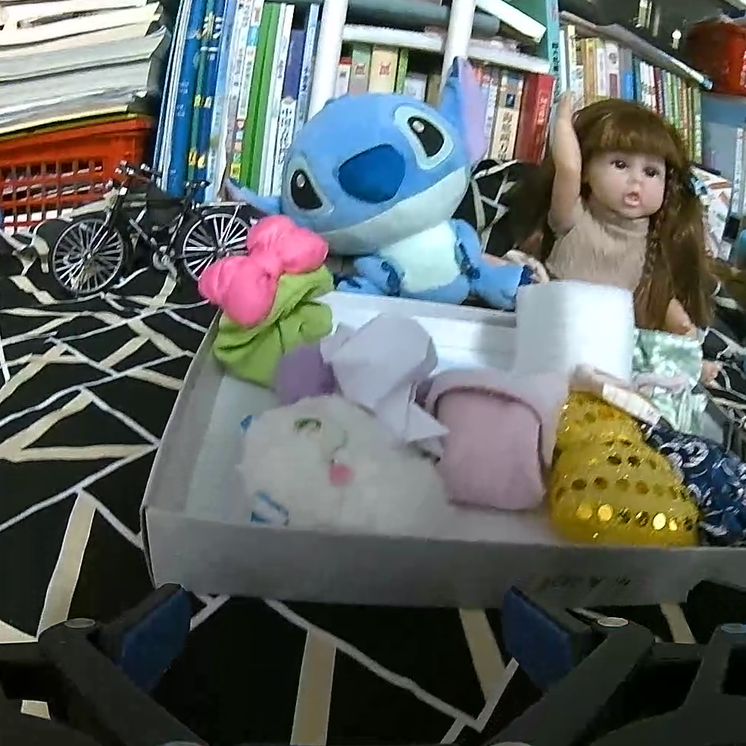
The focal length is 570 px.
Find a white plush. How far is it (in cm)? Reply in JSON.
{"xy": [323, 462], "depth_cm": 18.9}
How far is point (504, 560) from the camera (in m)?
0.180
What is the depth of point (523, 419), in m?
0.225
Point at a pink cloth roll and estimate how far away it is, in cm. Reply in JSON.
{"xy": [494, 454], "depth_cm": 22.2}
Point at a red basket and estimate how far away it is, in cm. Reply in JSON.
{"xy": [43, 166], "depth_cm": 39.8}
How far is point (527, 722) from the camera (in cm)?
6.4
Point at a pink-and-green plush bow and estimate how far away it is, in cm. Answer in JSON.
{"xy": [270, 295], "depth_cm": 26.6}
